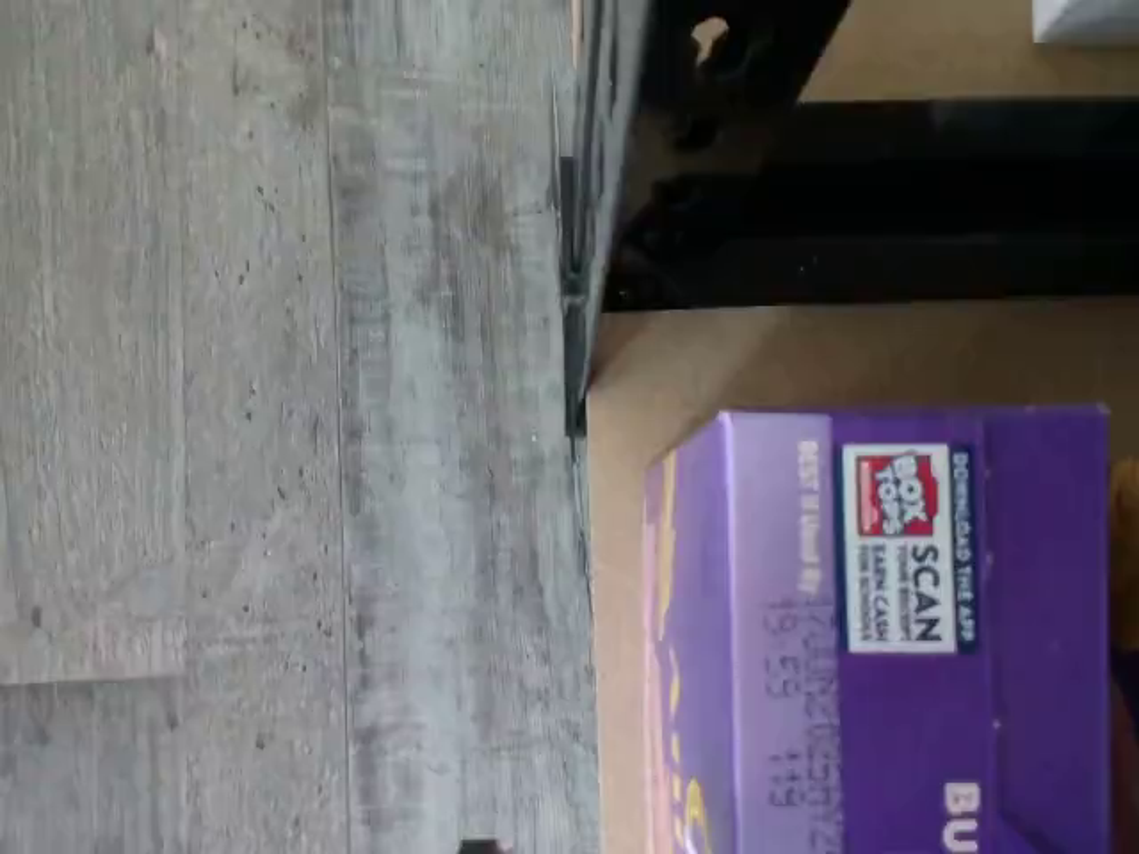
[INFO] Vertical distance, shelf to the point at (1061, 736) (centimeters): 20
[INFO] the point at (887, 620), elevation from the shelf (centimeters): 20
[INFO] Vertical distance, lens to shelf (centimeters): 33
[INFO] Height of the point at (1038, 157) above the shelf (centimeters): 6
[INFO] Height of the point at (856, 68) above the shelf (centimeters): 0
